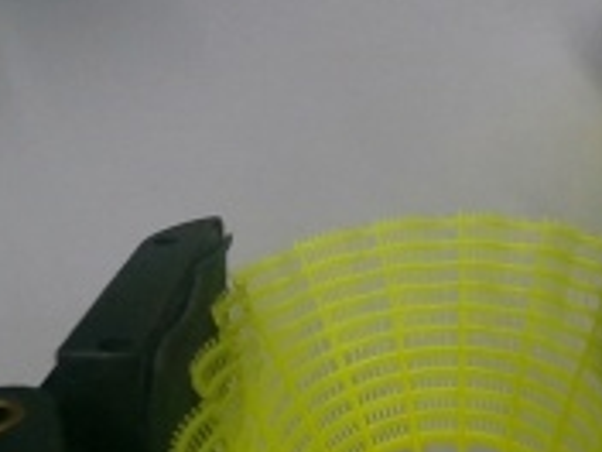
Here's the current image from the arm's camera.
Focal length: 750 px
- Which of point (282, 29) and point (241, 186) is the camera farther from?
- Point (282, 29)
- What's the depth of point (261, 121) in this frame?
- Approximately 0.196 metres
- From this vantage point, how far off is point (42, 303)?
- Approximately 0.171 metres
- Would point (8, 272) be farther from the viewpoint than point (114, 357)? Write 1 for yes and 0 for no.
- 1
- Q: distance between point (261, 121) and point (42, 303)?
- Approximately 0.070 metres
